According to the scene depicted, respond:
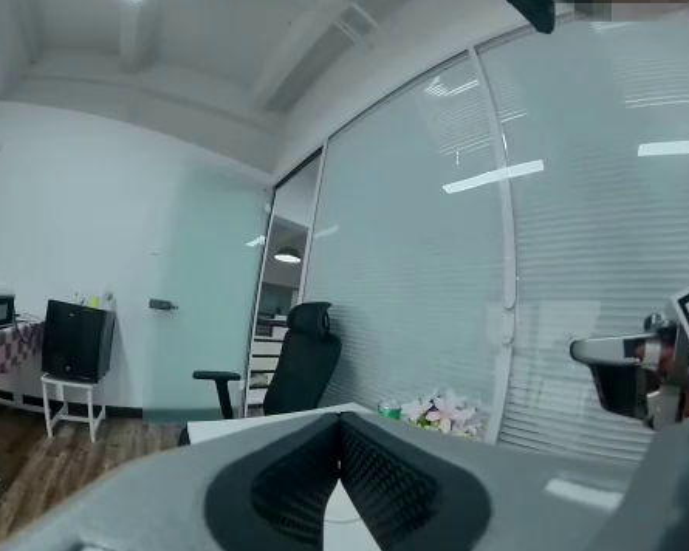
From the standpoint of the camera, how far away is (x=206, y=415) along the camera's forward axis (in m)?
1.72

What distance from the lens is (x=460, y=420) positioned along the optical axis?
1.260 ft

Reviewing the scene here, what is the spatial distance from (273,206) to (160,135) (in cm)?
132.0

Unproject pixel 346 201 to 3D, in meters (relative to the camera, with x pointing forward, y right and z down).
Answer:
(1.305, 0.009, -0.418)

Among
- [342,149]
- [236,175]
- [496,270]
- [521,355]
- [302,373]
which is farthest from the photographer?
[236,175]

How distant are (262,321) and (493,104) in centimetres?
226.5

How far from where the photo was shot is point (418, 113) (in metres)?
1.02

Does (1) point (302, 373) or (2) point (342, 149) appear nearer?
(1) point (302, 373)

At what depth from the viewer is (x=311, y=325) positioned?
1035mm

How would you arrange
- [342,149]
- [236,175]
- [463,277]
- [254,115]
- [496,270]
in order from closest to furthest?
[496,270], [463,277], [342,149], [236,175], [254,115]

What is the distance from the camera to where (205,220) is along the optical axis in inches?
75.01

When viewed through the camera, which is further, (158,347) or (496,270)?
(158,347)

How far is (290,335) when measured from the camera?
4.027 ft

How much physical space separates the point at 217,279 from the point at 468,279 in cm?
197.3

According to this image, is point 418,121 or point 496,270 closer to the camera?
point 496,270

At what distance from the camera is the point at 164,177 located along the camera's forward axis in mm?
1693

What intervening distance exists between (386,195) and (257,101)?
2.41 m

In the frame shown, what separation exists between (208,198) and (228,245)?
0.47m

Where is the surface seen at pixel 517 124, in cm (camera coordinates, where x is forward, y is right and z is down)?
(65.1, 60.8, -54.7)

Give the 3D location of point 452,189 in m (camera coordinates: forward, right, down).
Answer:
(0.815, 0.403, -0.326)

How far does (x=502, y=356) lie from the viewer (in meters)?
0.55

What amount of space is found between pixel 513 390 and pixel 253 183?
2.56 metres

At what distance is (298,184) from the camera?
83.85 inches
